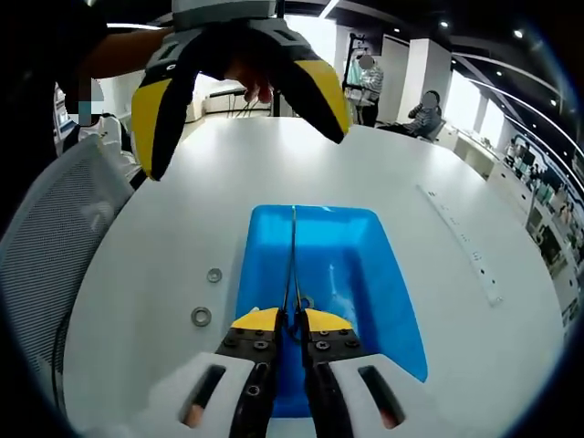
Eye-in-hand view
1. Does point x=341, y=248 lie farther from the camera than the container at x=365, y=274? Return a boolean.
true
